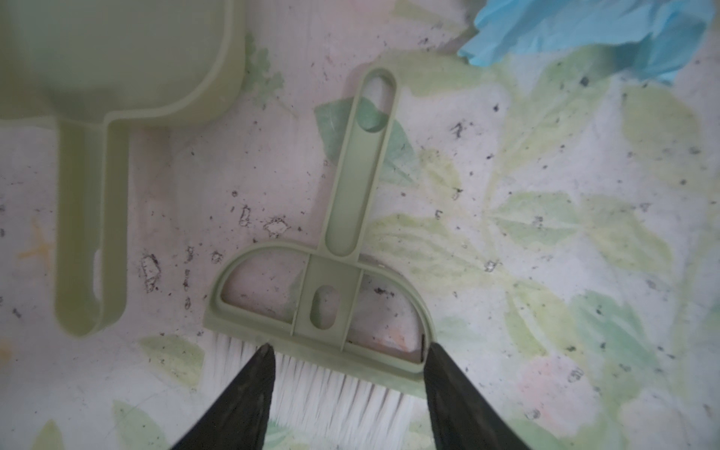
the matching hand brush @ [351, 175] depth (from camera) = 4.4 inches.
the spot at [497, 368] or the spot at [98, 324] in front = The spot at [98, 324].
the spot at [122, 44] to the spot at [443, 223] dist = 6.6 inches.
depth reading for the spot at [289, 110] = 4.5 inches.
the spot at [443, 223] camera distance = 4.5 inches.
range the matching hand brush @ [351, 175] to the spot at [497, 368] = 4.2 inches.
